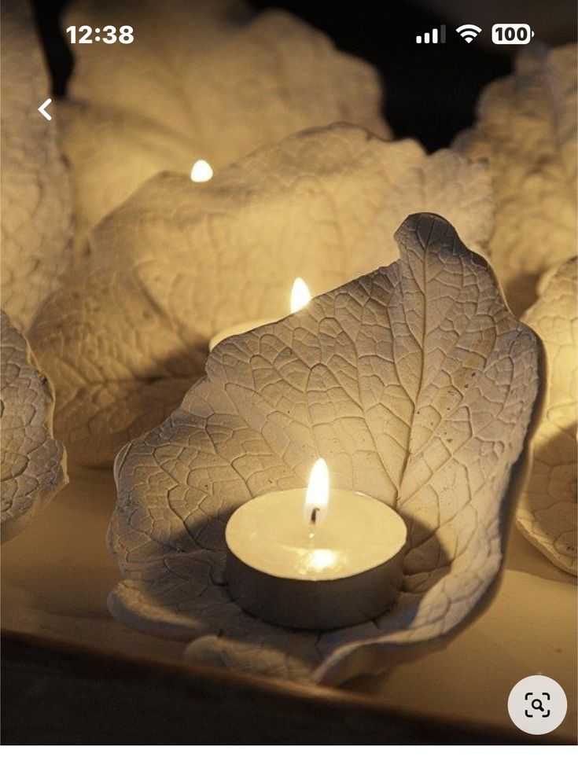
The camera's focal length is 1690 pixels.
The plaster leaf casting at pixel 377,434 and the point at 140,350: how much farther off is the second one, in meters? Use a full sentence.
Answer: Relative to the camera, the point at 140,350 is deeper than the plaster leaf casting at pixel 377,434 by 0.081 m.
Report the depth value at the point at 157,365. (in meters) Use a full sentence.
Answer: The point at 157,365 has a depth from the camera of 0.470 m.
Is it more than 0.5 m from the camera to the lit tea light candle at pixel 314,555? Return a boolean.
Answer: False
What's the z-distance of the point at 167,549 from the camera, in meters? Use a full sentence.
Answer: By my estimate, the point at 167,549 is 0.374 m from the camera.
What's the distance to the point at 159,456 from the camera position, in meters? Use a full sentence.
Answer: The point at 159,456 lies at roughly 0.387 m from the camera.
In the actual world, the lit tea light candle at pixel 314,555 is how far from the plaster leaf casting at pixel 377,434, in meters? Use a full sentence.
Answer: A string stretched from the lit tea light candle at pixel 314,555 to the plaster leaf casting at pixel 377,434 would measure 0.041 m.
